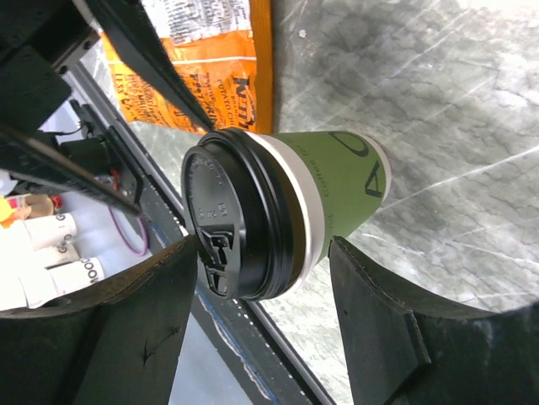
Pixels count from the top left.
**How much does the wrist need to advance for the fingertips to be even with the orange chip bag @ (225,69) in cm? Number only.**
17.8

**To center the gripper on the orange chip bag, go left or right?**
left

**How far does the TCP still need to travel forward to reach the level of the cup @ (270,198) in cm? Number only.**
0.6

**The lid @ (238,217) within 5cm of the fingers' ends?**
yes

